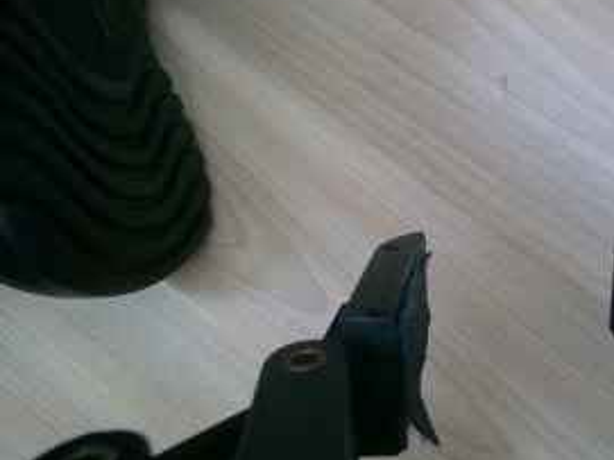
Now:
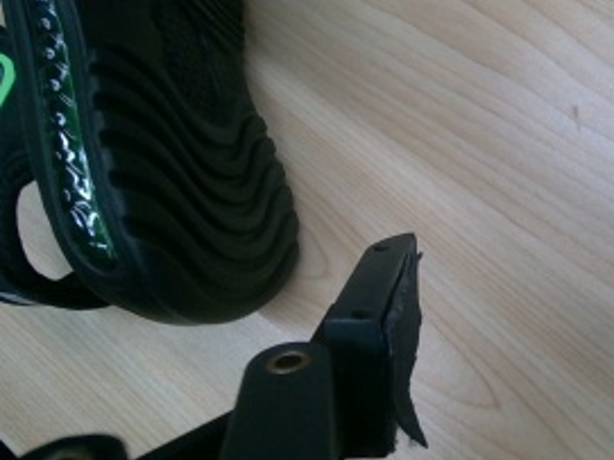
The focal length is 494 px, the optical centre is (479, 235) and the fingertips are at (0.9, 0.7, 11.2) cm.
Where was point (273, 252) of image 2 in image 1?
[178, 219]
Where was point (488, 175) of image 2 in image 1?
[413, 143]
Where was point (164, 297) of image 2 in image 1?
[41, 270]
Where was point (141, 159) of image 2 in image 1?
[8, 118]
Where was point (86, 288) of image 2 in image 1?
out of view
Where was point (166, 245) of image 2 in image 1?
[41, 214]
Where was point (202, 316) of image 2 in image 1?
[93, 287]
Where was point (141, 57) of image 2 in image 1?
out of view
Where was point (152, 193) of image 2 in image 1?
[23, 157]
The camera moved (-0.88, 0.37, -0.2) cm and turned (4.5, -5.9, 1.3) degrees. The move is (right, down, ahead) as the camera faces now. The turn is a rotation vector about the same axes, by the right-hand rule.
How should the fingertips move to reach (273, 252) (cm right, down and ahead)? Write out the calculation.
Match in image 1: (178, 219)
Lens distortion: small
With the camera's turn undone = (178, 219) rotated by (-4.5, 5.9, -1.3) degrees = (244, 264)
Parallax in x = 244 - 273 = -29 px
Pixels from centre = 244 - 479 = -235 px
Depth = (focal length * move right - pixels from centre * move ahead) / parallax = (494 * (-0.88) - (-235) * (-0.2)) / (-29) = (-434.72 - 47) / (-29) = -481.72 / (-29) = 16.6 cm
Right of the camera = (x - centre x) * depth / focal length = (273 - 479) * 16.6 / 494 = -6.9 cm
Down from the camera = (y - centre y) * depth / focal length = (252 - 235) * 16.6 / 494 = 0.6 cm
Offset = (right, down, depth) - fingertips = (-6.9, 0.6, 16.6) - (0.9, 0.7, 11.2) = (-7.8, -0.1, 5.4) cm
Would closing now pinch that exact spot? no
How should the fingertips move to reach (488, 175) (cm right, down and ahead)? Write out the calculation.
Match in image 1: (413, 143)
Lens distortion: small
With the camera's turn undone = (413, 143) rotated by (-4.5, 5.9, -1.3) degrees = (463, 184)
Parallax in x = 463 - 488 = -25 px
Pixels from centre = 463 - 479 = -16 px
Depth = (focal length * move right - pixels from centre * move ahead) / parallax = (494 * (-0.88) - (-16) * (-0.2)) / (-25) = (-434.72 - 3.2) / (-25) = -437.92 / (-25) = 17.5 cm
Right of the camera = (x - centre x) * depth / focal length = (488 - 479) * 17.5 / 494 = 0.3 cm
Down from the camera = (y - centre y) * depth / focal length = (175 - 235) * 17.5 / 494 = -2.1 cm
Offset = (right, down, depth) - fingertips = (0.3, -2.1, 17.5) - (0.9, 0.7, 11.2) = (-0.6, -2.8, 6.3) cm
Would closing now pinch that exact spot? no
